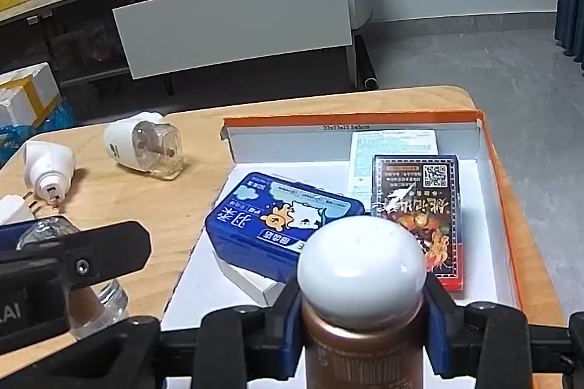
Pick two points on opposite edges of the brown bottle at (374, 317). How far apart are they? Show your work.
True span ≈ 2.7 cm
Edges: (302, 317), (424, 317)
Apparent span = 424 - 302 = 122 px
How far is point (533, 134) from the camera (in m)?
1.17
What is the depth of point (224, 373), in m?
0.07
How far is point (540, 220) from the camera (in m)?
0.92
